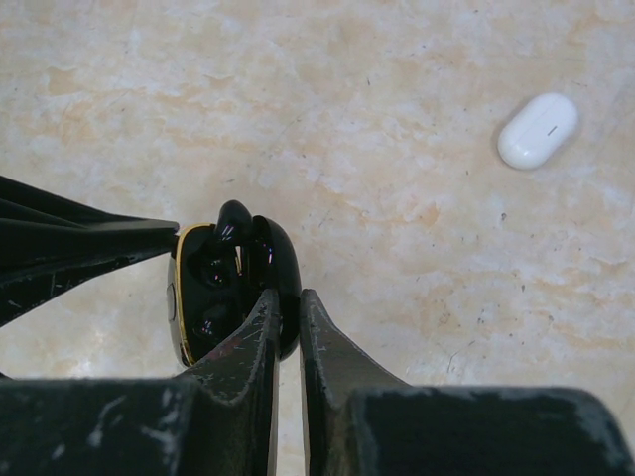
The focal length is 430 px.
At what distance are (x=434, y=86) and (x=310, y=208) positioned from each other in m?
0.147

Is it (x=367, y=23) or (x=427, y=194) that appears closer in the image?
(x=427, y=194)

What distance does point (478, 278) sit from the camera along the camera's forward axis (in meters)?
0.333

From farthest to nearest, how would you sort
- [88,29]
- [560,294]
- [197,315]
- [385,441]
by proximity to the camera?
[88,29]
[560,294]
[197,315]
[385,441]

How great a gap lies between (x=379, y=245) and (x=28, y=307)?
25.4cm

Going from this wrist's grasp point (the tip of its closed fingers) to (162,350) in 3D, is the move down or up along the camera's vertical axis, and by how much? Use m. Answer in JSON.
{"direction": "down", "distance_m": 0.069}

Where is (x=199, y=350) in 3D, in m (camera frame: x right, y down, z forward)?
(-0.040, 0.038, 0.144)

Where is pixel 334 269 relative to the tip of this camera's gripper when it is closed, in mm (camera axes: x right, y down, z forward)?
(22, 3, 193)

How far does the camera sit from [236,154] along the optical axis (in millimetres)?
364

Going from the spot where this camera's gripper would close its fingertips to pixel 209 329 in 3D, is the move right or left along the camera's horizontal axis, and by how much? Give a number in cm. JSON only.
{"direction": "left", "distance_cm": 2.8}

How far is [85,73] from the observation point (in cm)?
38.7

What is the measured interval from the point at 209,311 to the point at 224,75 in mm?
289

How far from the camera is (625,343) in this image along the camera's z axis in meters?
0.318

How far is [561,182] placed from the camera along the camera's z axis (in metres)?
0.342

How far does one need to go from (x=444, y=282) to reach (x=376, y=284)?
0.172 ft

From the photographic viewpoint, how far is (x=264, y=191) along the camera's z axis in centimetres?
35.6

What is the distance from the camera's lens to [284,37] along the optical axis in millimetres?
379

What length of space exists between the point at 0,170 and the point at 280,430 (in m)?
0.336

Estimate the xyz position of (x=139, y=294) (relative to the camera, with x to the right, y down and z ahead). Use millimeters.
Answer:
(-147, 46, 348)

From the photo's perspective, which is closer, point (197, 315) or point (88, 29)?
point (197, 315)

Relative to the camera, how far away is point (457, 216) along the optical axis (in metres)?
0.342

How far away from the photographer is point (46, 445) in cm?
3.0

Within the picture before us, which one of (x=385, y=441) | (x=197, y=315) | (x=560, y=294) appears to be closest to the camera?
(x=385, y=441)

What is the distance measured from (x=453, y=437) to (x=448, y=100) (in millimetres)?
365

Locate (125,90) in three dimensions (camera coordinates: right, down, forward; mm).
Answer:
(-174, -133, 381)

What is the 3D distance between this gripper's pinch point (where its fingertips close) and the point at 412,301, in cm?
20.4

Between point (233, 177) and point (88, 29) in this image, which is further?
point (88, 29)
